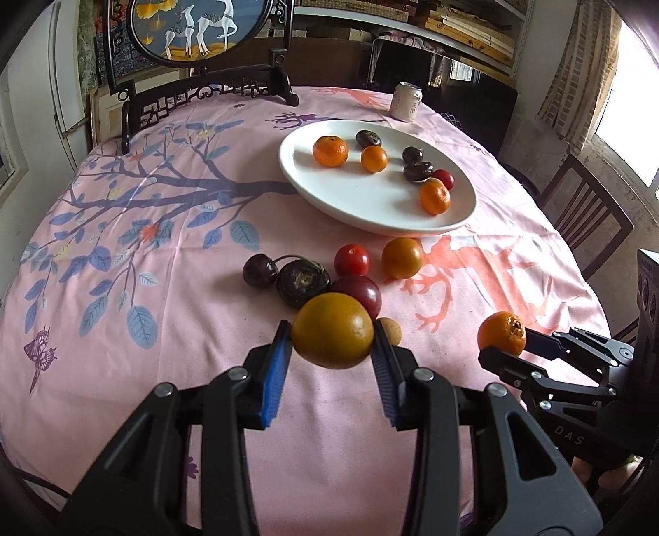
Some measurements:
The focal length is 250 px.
Of the surface at (318, 80) and the surface at (397, 116), the lower depth value goes to the surface at (397, 116).
The picture puts the surface at (347, 186) at a depth of 289 mm.
From where the picture was taken, the surface at (130, 237) is about 212 mm away.
The surface at (258, 450) has a depth from the camera of 123 mm.
The surface at (325, 185) appears at a camera distance of 285 mm.
The distance between the lens and the surface at (187, 97) is 390 mm.
As the crow flies, the surface at (347, 186) to the surface at (325, 185) is 25 mm.
